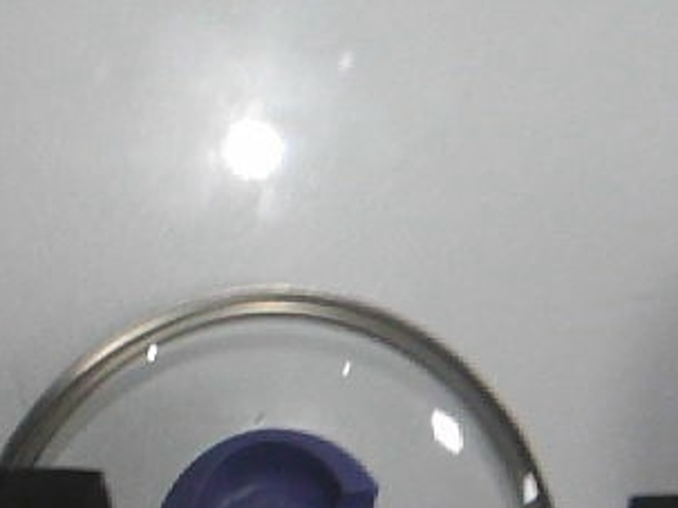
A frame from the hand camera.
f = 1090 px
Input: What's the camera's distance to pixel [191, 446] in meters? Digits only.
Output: 0.333
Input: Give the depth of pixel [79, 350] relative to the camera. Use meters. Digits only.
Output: 0.342
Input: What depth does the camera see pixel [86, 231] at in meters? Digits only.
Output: 0.357
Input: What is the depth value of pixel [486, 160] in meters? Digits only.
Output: 0.379
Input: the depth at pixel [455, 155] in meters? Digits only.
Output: 0.379
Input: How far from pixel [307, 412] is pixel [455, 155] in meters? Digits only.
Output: 0.105
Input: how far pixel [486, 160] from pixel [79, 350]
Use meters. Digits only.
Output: 0.150
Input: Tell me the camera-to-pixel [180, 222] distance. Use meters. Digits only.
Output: 0.361
